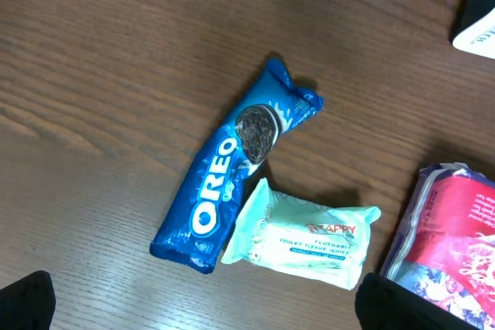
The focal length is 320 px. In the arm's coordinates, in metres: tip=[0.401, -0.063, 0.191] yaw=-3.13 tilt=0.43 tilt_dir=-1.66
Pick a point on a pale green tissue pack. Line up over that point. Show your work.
Pale green tissue pack: pixel (298, 237)
Going straight down, the gripper lands at: (193, 211)
Error right in the image ≈ 0.086 m
Error up in the image ≈ -0.019 m
Image right, in the arm's axes = (cos(yaw), sin(yaw)) = (cos(-3.13), sin(-3.13)) = (-1.000, -0.012)
Image up, in the arm's axes = (-sin(yaw), cos(yaw)) = (0.012, -1.000)
Move = error right × image right + error up × image up = 0.086 × (-1.000, -0.012) + (-0.019) × (0.012, -1.000) = (-0.086, 0.018) m
Target = tip + move = (0.401, -0.063) + (-0.086, 0.018) = (0.315, -0.045) m
Length of the move = √((-0.086)² + 0.018²) = 0.088 m
Lined up to begin with (within 0.02 m)? 0.088 ≥ 0.02, so no
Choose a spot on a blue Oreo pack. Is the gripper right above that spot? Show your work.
Blue Oreo pack: pixel (278, 104)
Going straight down, the gripper lands at: (193, 211)
Error right in the image ≈ 0.068 m
Error up in the image ≈ 0.089 m
Image right, in the arm's axes = (cos(yaw), sin(yaw)) = (cos(-3.13), sin(-3.13)) = (-1.000, -0.012)
Image up, in the arm's axes = (-sin(yaw), cos(yaw)) = (0.012, -1.000)
Move = error right × image right + error up × image up = 0.068 × (-1.000, -0.012) + 0.089 × (0.012, -1.000) = (-0.067, -0.090) m
Target = tip + move = (0.401, -0.063) + (-0.067, -0.090) = (0.334, -0.153) m
Length of the move = √((-0.067)² + (-0.090)²) = 0.112 m
Lined up (within 0.02 m)? 0.112 ≥ 0.02, so no
